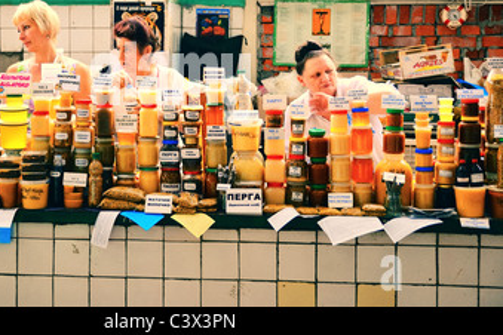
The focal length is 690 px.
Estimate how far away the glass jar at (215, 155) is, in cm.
290.0
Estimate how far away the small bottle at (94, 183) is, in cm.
291.4
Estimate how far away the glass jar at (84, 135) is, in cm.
293.4
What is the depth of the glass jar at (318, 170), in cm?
285.0
